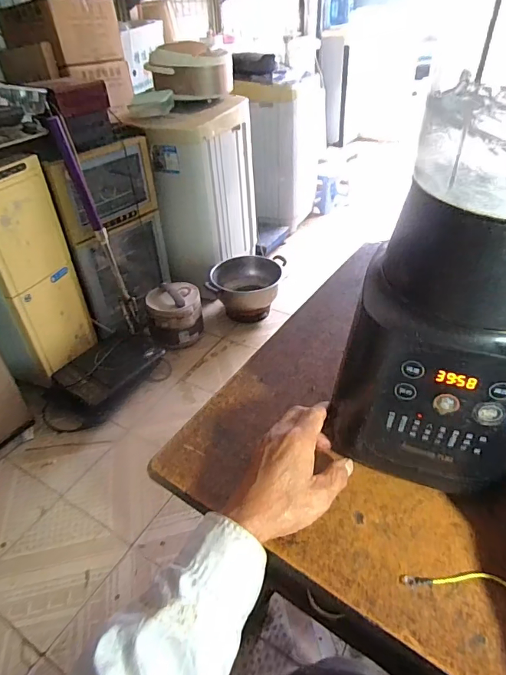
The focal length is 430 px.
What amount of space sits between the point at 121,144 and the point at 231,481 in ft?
4.749

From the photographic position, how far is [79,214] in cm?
145.9

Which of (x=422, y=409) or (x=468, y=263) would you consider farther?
(x=422, y=409)

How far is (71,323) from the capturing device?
156.3 cm

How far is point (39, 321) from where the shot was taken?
1.424 m

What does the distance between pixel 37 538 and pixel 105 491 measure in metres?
0.219

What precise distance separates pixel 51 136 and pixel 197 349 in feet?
2.997

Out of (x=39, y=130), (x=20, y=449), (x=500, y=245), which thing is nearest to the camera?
(x=500, y=245)

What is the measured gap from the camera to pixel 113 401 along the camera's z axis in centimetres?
158.9

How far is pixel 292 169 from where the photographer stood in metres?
2.409

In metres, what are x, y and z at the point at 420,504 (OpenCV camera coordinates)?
(0.162, 0.163, 0.425)

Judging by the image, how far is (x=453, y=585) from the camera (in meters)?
0.368

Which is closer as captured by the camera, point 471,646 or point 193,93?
point 471,646

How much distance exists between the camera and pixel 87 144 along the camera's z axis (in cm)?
140.2

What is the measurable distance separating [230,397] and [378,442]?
0.187 metres

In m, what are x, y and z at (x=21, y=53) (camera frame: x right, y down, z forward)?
(-0.895, -1.096, 1.626)

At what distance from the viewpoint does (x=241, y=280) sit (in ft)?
6.290

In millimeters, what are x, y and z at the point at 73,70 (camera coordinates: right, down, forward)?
(-717, -1061, 1680)

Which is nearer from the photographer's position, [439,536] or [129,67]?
[439,536]

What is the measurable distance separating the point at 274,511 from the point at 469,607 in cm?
17.5

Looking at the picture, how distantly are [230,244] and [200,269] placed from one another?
213 millimetres

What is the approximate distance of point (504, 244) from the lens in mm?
285

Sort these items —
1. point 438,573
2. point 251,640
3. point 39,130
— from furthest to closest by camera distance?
point 39,130 → point 251,640 → point 438,573
